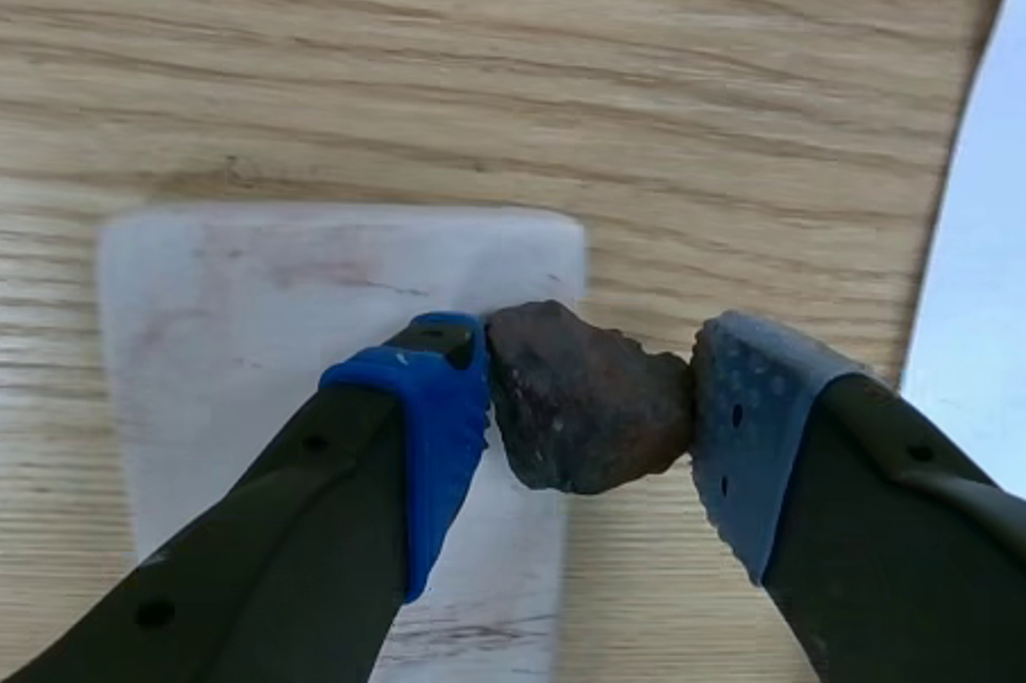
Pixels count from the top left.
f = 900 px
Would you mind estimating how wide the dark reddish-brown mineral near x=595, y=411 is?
2.9 centimetres.
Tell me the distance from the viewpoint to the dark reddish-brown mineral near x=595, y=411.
12.8 centimetres.
